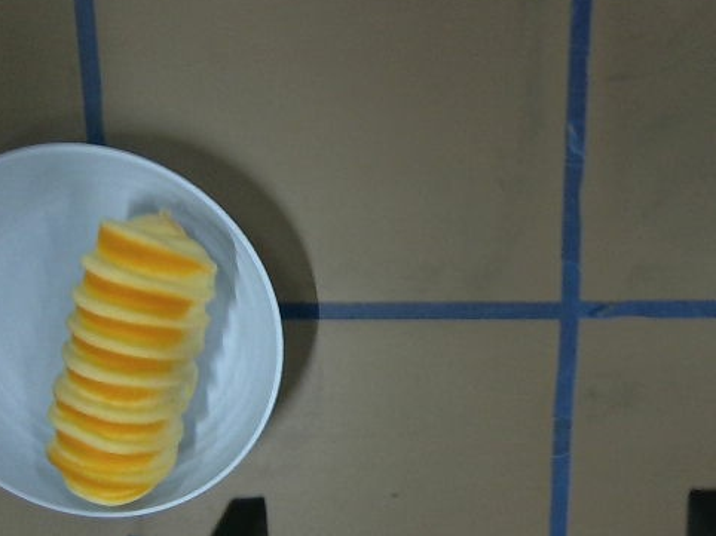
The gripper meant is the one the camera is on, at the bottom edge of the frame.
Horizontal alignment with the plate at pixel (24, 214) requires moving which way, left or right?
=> left
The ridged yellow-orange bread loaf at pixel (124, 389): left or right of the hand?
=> left
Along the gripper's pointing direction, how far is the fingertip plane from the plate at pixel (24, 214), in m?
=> 0.207 m
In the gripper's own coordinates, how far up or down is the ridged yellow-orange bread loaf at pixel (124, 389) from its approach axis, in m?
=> down by 0.023 m
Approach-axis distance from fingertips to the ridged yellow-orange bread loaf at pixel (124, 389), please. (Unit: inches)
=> 6.8 in
